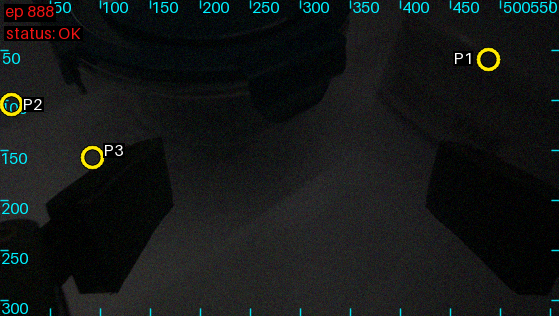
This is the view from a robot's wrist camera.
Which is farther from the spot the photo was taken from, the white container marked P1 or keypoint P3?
Keypoint P3.

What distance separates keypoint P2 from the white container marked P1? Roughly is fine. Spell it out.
Twenty-seven centimetres.

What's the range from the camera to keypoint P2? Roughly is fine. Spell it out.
Eighteen centimetres.

